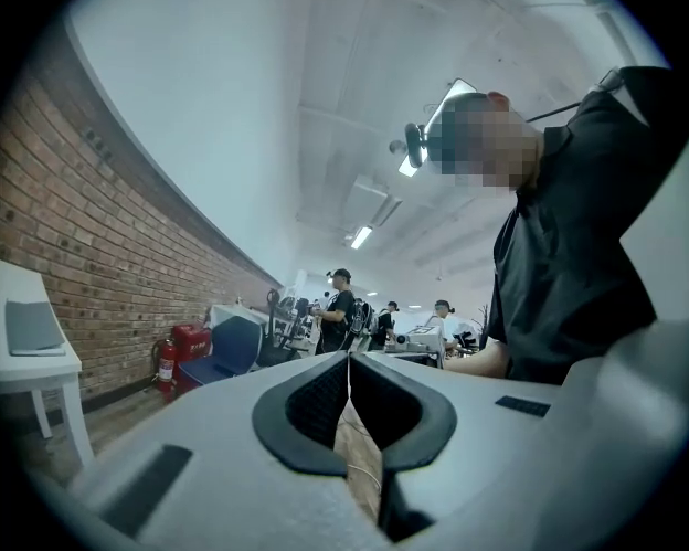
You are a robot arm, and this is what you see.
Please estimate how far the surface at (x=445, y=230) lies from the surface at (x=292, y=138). about 3.2 m
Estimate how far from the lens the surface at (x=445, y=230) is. about 3.0 m
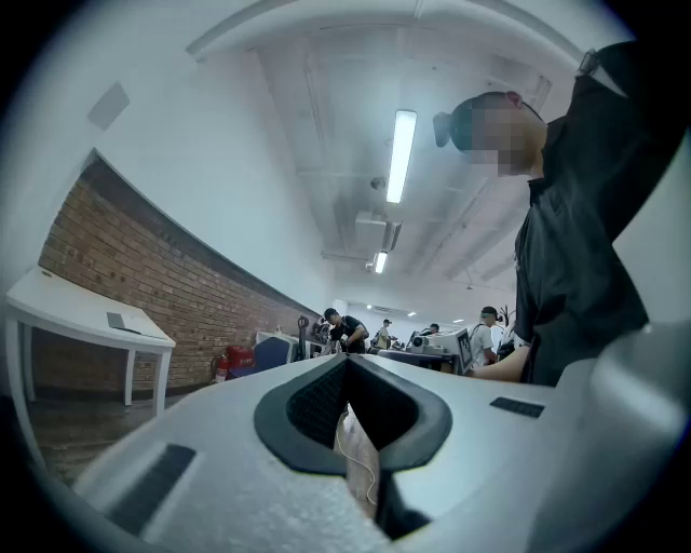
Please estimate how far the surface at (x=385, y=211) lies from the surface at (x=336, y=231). about 1.4 m
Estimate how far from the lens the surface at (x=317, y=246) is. about 3.9 m
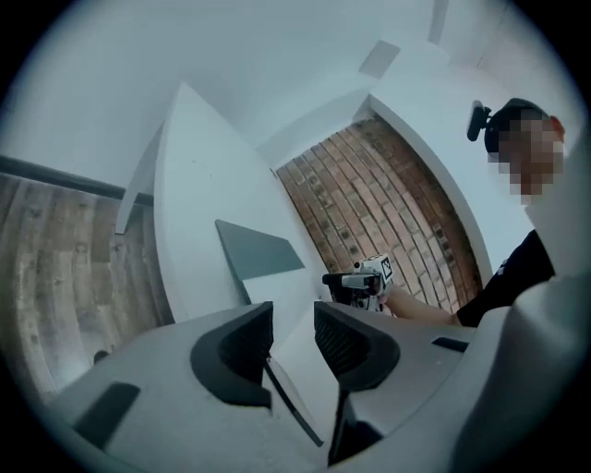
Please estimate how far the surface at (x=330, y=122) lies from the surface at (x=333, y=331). about 0.8 m
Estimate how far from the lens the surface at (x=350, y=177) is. about 0.6 m
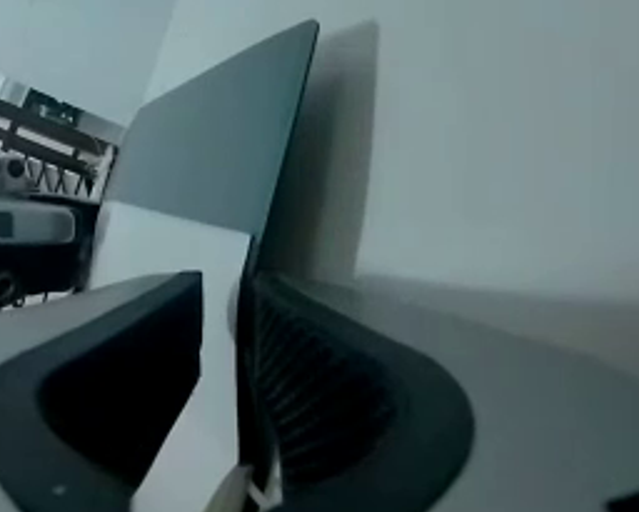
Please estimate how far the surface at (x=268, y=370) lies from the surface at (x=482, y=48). about 0.1 m
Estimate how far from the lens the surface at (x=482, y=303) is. about 0.1 m
